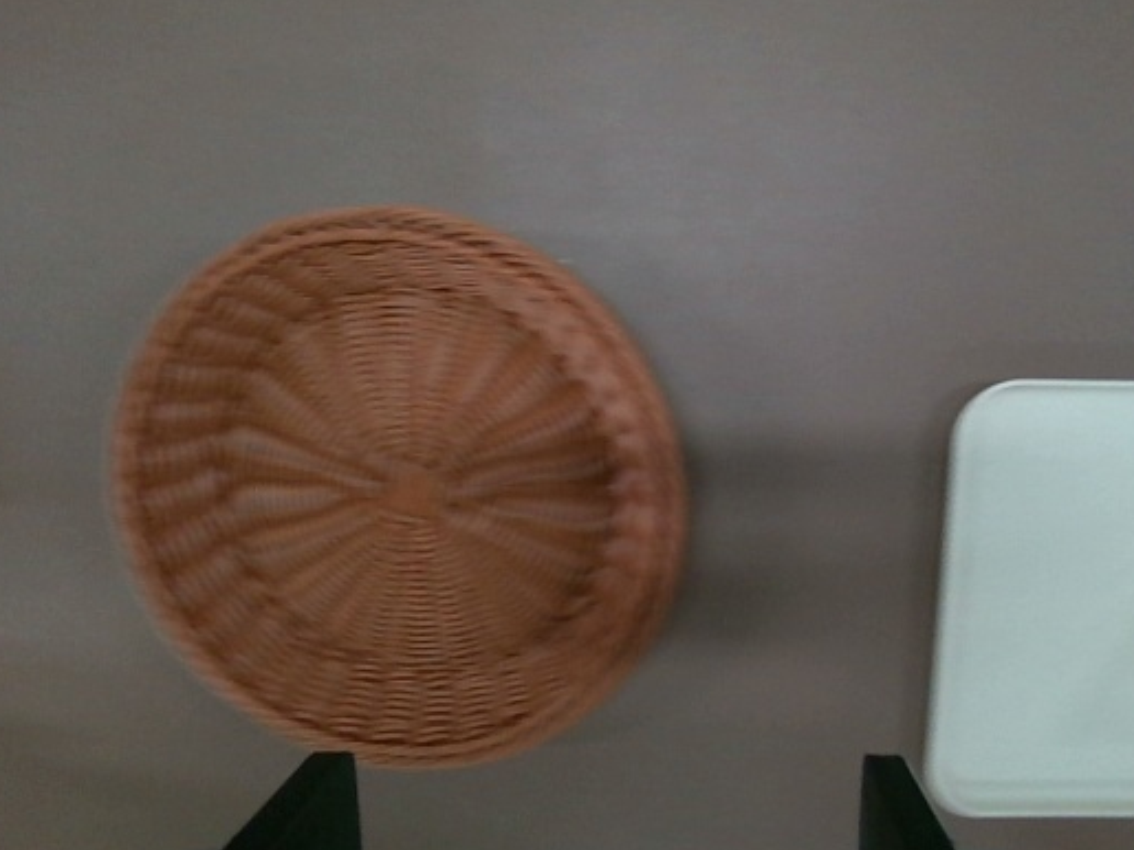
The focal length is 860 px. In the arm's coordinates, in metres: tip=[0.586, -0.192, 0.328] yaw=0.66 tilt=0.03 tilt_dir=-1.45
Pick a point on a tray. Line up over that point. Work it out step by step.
Tray: at (1071, 591)
Spot straight below the gripper: (659, 496)
Error right in the image ≈ 0.237 m
Error up in the image ≈ -0.070 m
Image right, in the arm's axes = (cos(yaw), sin(yaw)) = (cos(0.66), sin(0.66)) = (0.790, 0.613)
Image up, in the arm's axes = (-sin(yaw), cos(yaw)) = (-0.613, 0.790)
Move = error right × image right + error up × image up = 0.237 × (0.790, 0.613) + (-0.070) × (-0.613, 0.790) = (0.230, 0.090) m
Target = tip + move = (0.586, -0.192) + (0.230, 0.090) = (0.816, -0.102) m
Distance to move = √(0.230² + 0.090²) = 0.247 m
Lined up before moving (within 0.02 m)? 0.247 ≥ 0.02, so no
